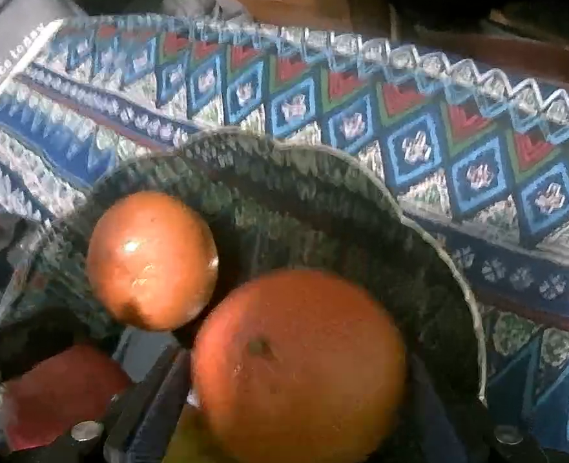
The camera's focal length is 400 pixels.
How far away does the patterned bowl at (447,262) sit from the point where this was shot? Answer: 11.0 cm or so.
What's nearer the camera in this picture, the spot at (238,381) or the spot at (513,142)? Answer: The spot at (238,381), it seems.
Roughly how much farther back than the spot at (382,371) is the spot at (197,29)? Answer: Close to 16.0 cm.
